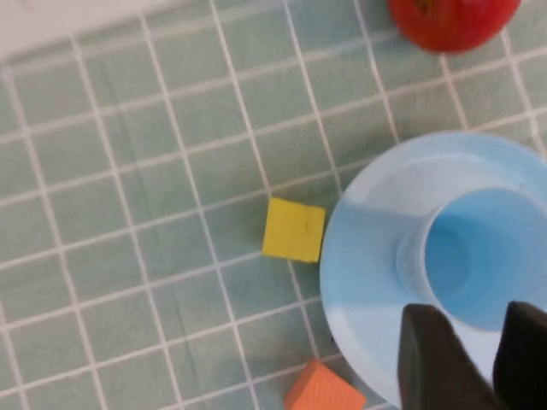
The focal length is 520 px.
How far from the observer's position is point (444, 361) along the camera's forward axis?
87 mm

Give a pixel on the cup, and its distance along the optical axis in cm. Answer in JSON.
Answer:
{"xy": [470, 257], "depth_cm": 36.2}

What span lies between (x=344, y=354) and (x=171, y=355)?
0.12 m

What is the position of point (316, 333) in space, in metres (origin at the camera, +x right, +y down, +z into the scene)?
(0.030, 0.089, 0.373)

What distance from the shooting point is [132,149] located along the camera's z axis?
15.03 inches

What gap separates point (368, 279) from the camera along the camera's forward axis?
0.35 m

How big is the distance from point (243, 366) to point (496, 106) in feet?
0.88

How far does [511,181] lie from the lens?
364mm

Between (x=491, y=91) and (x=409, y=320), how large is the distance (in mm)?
338

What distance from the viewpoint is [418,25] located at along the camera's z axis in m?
0.35

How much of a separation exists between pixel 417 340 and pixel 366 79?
0.32 m

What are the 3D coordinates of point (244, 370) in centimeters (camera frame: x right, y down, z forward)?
(-2.2, 11.4, 37.0)

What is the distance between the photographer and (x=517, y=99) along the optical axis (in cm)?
39.4

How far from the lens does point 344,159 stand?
1.273ft

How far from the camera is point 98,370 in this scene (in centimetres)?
36.5
